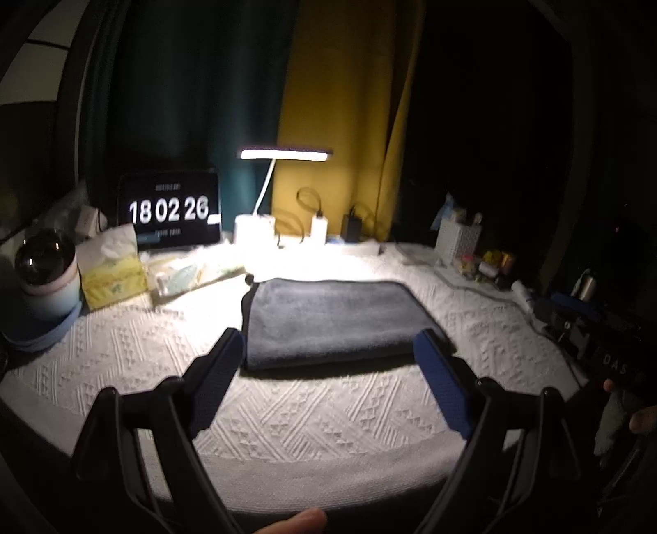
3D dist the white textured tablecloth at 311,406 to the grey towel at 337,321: 0.146 m.
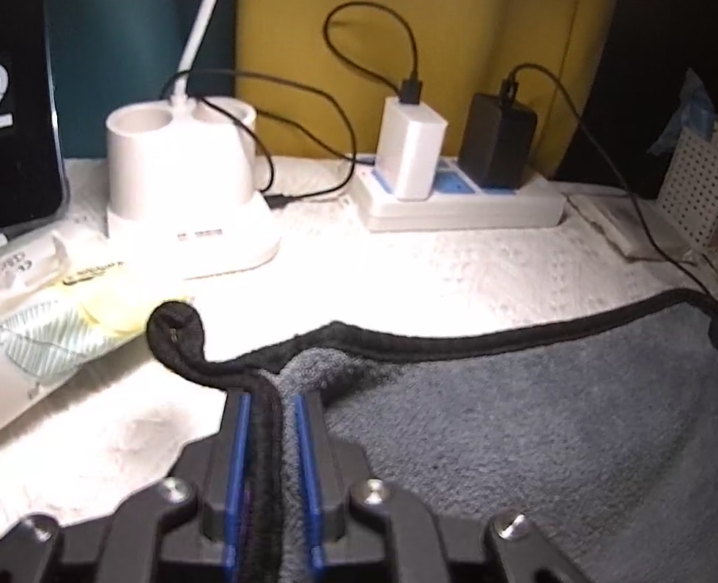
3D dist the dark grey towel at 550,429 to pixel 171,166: 0.229 m.
